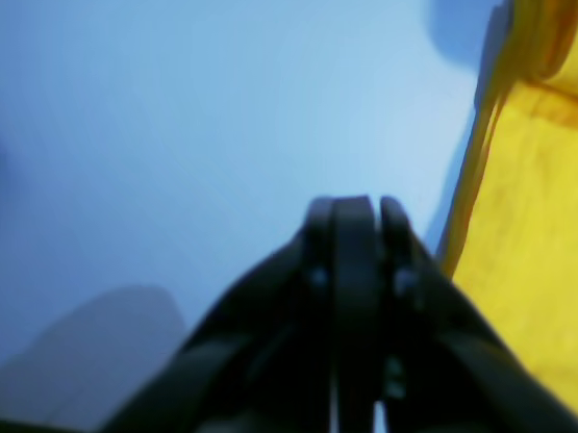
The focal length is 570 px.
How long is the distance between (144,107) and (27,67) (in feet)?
0.120

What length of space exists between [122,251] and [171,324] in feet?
0.092

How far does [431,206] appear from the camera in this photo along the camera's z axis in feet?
0.656

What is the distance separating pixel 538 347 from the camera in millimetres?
200

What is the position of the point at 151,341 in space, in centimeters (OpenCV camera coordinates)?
(-4.3, 4.1, 18.4)

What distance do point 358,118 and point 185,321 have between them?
0.299 feet

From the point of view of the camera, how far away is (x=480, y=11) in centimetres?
21.3

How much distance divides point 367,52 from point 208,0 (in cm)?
5.6

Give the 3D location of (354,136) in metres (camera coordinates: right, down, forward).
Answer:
(0.024, -0.027, 0.201)

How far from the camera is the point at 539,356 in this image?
200mm

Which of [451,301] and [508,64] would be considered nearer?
[451,301]

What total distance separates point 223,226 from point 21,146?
0.216 feet

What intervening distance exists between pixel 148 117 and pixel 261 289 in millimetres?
117

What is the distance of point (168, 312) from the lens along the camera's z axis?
186 mm

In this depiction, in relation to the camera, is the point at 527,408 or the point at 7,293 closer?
the point at 527,408

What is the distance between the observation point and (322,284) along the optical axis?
3.66 inches

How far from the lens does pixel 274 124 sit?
7.78 inches

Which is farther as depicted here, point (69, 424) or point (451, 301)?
point (69, 424)

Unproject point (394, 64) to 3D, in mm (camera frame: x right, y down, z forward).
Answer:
(38, -54, 206)

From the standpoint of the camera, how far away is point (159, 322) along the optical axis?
0.608ft

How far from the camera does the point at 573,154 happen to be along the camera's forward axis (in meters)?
0.210
